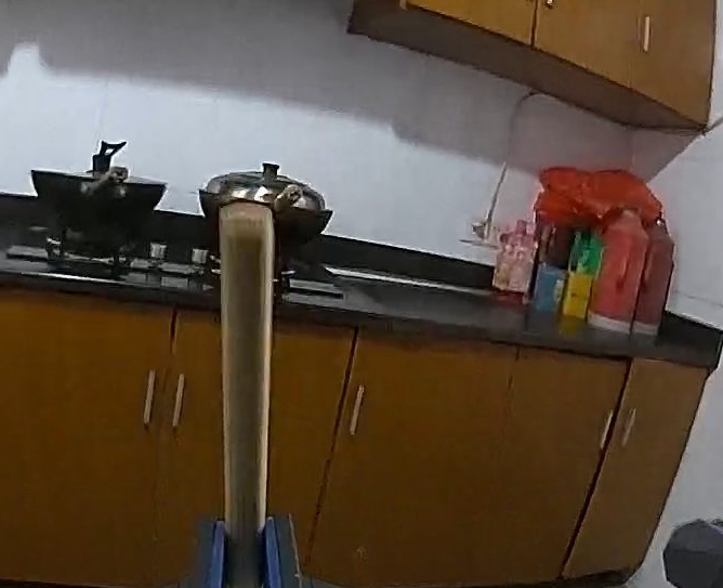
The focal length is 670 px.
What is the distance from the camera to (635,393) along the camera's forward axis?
5.640ft

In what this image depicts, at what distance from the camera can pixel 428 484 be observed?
1.53 meters

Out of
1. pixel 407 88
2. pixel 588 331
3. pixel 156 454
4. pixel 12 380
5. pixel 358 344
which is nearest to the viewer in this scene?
pixel 12 380

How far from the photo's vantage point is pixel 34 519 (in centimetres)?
122.2

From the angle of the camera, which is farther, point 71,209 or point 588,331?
point 588,331

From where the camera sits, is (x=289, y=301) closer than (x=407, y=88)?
Yes

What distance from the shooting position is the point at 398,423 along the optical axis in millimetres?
1472

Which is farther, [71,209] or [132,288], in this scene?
[71,209]

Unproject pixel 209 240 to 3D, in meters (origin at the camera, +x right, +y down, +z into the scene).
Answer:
(-0.365, -0.132, 1.591)

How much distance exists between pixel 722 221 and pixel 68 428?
1.90 m

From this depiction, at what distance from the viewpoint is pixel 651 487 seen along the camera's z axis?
6.018ft

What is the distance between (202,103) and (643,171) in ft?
4.95

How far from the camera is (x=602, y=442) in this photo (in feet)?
5.61

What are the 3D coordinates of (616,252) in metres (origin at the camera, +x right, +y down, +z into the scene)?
(0.754, -0.133, 1.871)

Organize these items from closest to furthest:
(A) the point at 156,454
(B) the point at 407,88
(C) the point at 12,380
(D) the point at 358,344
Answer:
(C) the point at 12,380, (A) the point at 156,454, (D) the point at 358,344, (B) the point at 407,88

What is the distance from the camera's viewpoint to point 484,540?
1.64m

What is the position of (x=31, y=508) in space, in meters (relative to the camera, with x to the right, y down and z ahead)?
(-0.678, 0.442, 1.217)

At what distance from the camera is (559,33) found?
1.68 metres

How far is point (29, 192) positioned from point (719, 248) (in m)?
2.00

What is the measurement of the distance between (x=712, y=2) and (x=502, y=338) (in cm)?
143.8

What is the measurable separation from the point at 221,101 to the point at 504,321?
3.096 ft

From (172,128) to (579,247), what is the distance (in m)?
1.28

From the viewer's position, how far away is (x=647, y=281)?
1.94 metres
